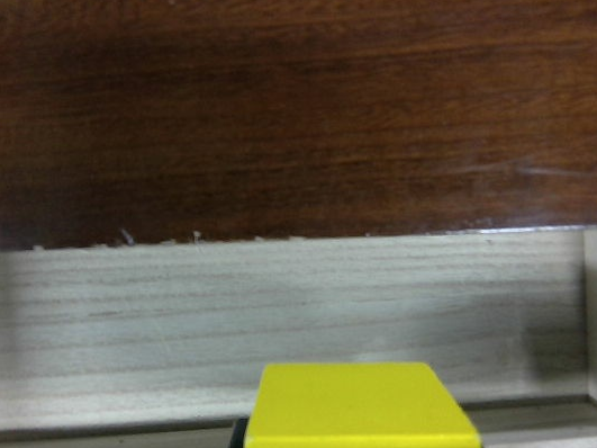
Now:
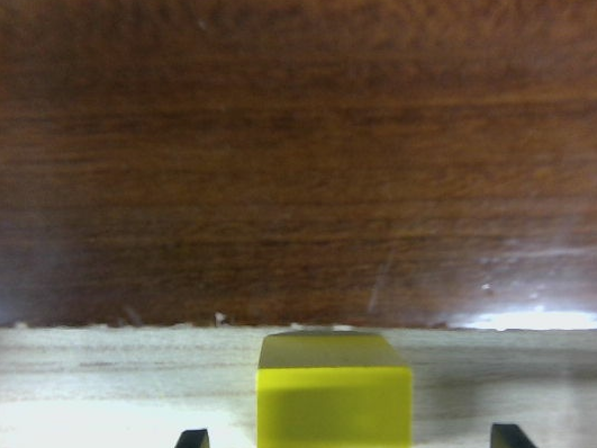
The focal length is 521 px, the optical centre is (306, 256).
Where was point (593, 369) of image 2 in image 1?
[541, 300]
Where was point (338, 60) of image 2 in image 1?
[281, 24]
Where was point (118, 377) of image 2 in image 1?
[122, 325]
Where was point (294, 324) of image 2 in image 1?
[257, 237]
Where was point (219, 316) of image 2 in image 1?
[197, 234]
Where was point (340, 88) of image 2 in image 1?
[283, 46]
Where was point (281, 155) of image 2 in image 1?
[239, 102]
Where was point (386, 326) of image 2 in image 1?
[331, 236]
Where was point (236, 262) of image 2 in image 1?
[208, 189]
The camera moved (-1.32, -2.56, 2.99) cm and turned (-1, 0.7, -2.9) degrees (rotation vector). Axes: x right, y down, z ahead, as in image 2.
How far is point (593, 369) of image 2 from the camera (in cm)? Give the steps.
Match in image 1: (541, 300)
Lens distortion: small
Corrected for the turn = (541, 300) rotated by (1, -0.7, 2.9) degrees = (531, 302)
Disparity in y = 302 - 369 = -67 px
Pixels from centre = 302 - 256 = 46 px
Depth = (focal length * move down - pixels from centre * move ahead) / disparity = (521 * (-2.56) - 46 * 2.99) / (-67) = (-1333.76 - 137.54) / (-67) = -1471.3 / (-67) = 22.0 cm
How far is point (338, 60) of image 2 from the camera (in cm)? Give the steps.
Match in image 1: (281, 24)
Lens distortion: small
Corrected for the turn = (281, 24) rotated by (1, -0.7, 2.9) degrees = (286, 12)
Disparity in x = 286 - 338 = -52 px
Pixels from centre = 286 - 306 = -20 px
Depth = (focal length * move right - pixels from centre * move ahead) / disparity = (521 * (-1.32) - (-20) * 2.99) / (-52) = (-687.72 - (-59.8)) / (-52) = -627.92 / (-52) = 12.1 cm
